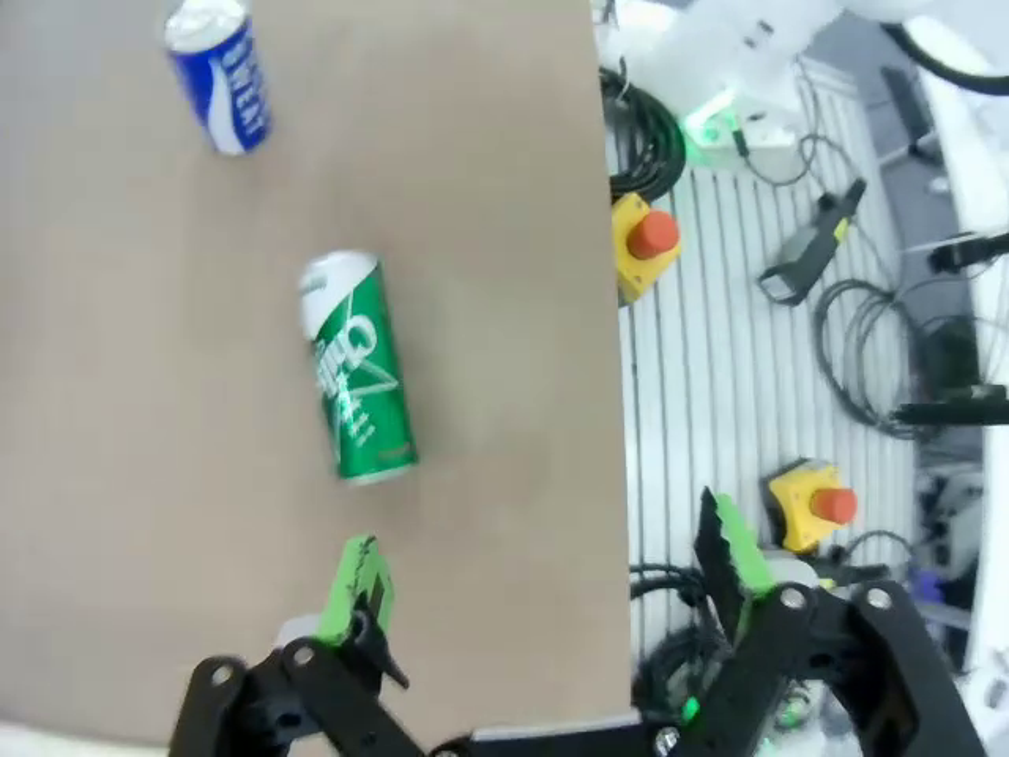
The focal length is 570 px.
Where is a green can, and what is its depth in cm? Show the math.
Position in the image: (360, 393)
Edge pixels: (334, 253), (376, 479)
Apparent size = √((376 − 334)² + (479 − 253)²) = 230 px
Actual size ≈ 13.5 cm
Distance from the camera = focal length × actual size / apparent size = 570 × 13.5 / 230 = 33.5 cm
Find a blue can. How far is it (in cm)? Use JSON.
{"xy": [223, 74], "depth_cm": 26.4}
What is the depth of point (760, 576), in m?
0.100
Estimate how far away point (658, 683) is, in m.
0.521
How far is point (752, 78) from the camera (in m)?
0.490
